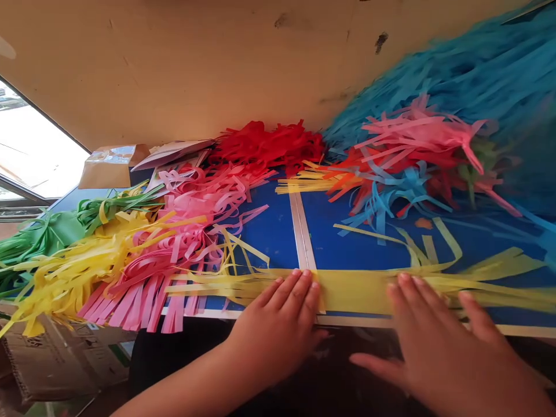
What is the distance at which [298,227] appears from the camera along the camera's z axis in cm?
31.7

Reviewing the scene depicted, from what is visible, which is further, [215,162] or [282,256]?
[215,162]

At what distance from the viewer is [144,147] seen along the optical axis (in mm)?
478

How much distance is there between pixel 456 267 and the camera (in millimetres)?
253

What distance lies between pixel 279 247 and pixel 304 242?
1.59 inches

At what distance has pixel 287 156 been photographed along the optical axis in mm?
441

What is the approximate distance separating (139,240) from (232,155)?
12.86 inches

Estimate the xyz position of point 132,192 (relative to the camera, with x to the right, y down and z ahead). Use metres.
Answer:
(-0.336, -0.050, 0.377)

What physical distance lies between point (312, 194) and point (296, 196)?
1.20 inches

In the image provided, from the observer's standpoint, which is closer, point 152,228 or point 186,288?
point 186,288

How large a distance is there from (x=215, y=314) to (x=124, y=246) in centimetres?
18.8

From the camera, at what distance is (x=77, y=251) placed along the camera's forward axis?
27.2cm

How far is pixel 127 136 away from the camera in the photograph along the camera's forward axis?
546mm

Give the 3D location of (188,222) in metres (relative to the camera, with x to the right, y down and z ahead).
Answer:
(-0.149, 0.031, 0.287)

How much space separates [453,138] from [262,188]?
297 mm

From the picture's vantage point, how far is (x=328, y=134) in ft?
1.52

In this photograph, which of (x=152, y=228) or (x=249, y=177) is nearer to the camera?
(x=152, y=228)

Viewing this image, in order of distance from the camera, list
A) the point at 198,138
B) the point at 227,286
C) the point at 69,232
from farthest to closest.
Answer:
the point at 198,138 > the point at 69,232 > the point at 227,286

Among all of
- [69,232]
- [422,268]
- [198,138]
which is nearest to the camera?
[422,268]

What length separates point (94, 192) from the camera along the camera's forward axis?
407 millimetres

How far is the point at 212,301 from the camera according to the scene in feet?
0.75

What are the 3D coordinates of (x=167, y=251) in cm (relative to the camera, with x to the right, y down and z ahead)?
(-16.8, 8.8, 25.6)

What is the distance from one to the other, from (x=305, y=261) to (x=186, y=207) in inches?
9.31
